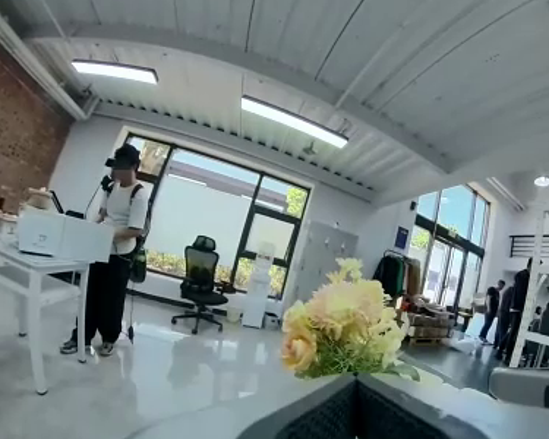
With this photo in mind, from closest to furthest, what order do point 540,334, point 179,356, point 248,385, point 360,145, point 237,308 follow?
point 540,334, point 248,385, point 179,356, point 360,145, point 237,308

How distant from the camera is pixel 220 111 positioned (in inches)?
130.81

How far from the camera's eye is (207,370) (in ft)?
5.785

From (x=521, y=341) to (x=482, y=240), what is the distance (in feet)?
20.054

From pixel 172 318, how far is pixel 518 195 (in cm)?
856.4

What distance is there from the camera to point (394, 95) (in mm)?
1856

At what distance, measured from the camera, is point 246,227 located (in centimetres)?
408.1

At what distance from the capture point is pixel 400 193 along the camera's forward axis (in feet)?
10.562

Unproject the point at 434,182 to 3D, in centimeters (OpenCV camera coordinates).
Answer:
(207.7, -60.7, 248.9)

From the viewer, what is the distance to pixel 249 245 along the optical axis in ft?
13.382

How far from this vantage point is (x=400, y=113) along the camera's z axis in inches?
79.61

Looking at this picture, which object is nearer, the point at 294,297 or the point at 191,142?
the point at 294,297

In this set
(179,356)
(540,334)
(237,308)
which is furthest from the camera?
(237,308)

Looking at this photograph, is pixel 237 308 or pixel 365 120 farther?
pixel 237 308

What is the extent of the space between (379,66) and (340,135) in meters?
0.807

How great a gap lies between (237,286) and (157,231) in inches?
65.70

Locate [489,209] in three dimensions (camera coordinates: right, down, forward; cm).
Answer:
(626.0, -63.9, 463.7)

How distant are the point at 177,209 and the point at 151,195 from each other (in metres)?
0.538

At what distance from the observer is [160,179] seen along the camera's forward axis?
13.155ft

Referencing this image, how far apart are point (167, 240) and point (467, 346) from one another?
5.458m

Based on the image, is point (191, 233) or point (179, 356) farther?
point (191, 233)

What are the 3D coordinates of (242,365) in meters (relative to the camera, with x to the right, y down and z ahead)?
(-0.403, 1.404, 1.969)

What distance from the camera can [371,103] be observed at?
209.4cm
